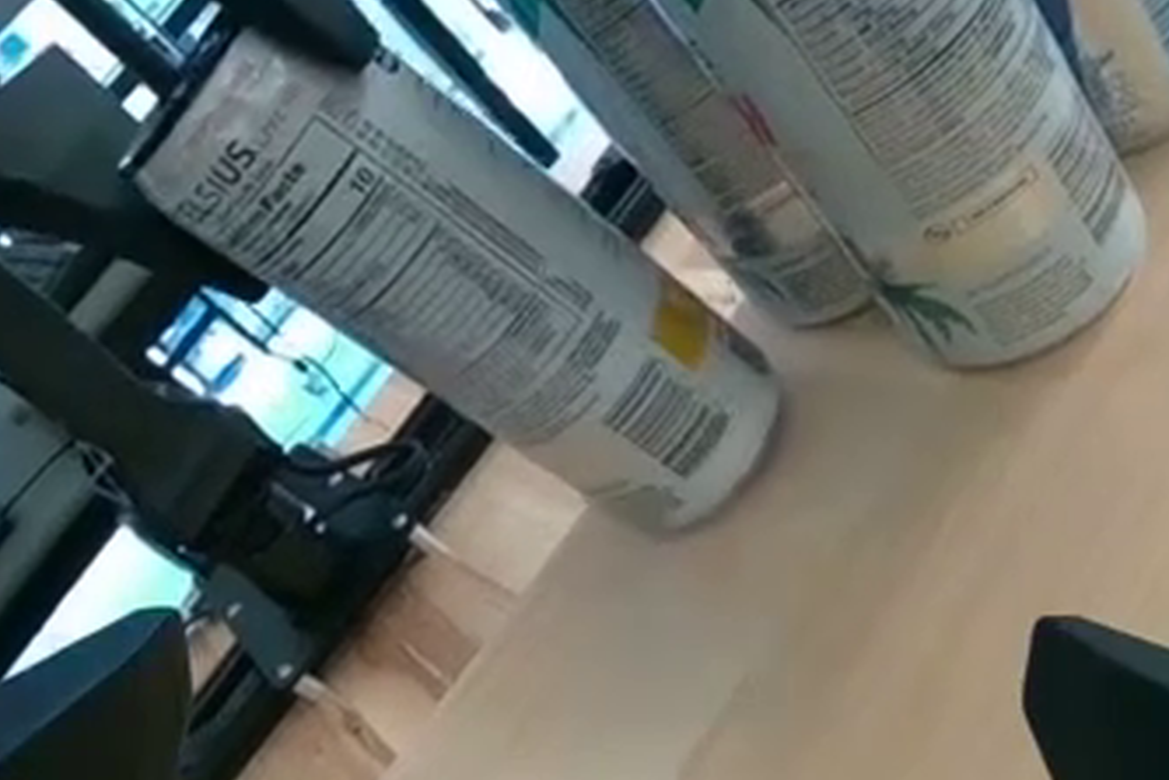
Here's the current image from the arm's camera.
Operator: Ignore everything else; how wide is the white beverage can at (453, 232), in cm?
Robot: 5.1 centimeters
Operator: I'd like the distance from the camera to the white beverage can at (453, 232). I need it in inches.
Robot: 8.8 inches
